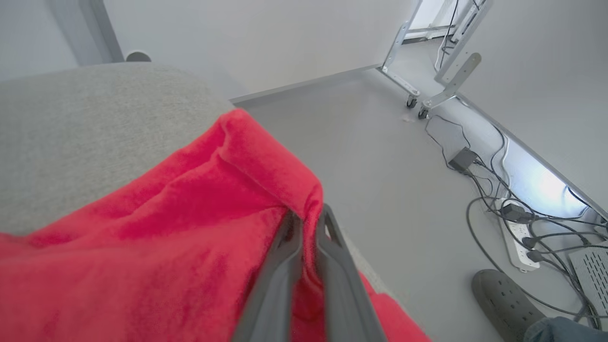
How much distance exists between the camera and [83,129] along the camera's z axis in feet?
0.726

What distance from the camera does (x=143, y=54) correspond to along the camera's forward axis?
410 mm

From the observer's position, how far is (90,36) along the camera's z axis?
34.0 centimetres

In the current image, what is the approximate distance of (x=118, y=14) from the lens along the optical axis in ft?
1.150

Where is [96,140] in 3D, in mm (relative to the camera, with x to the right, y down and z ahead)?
(-197, -28, 218)

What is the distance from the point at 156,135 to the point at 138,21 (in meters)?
0.280

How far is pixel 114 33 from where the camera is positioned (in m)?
0.361

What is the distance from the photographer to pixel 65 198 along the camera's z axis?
0.183 meters

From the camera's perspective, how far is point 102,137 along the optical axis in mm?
221

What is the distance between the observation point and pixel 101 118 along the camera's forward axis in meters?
0.233

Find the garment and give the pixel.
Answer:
[166, 227]

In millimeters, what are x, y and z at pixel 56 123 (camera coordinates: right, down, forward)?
(-241, -45, 218)

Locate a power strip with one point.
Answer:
(516,227)

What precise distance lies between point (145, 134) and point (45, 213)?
10.2cm

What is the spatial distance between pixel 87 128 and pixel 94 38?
0.763ft

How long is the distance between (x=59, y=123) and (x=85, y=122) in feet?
0.076
